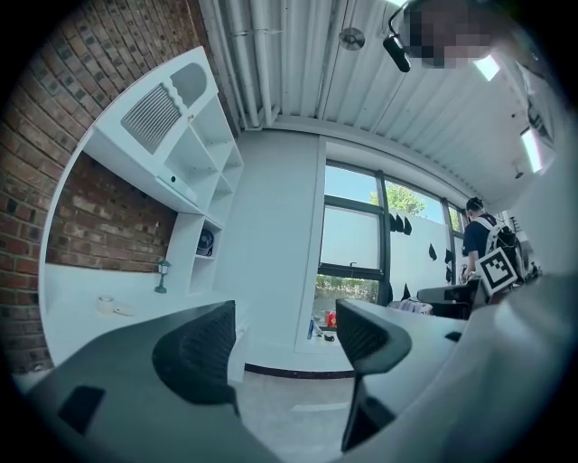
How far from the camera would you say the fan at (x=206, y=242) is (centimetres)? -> 89 cm
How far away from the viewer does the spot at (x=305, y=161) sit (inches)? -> 59 in
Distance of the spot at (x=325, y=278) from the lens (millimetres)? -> 1463 mm
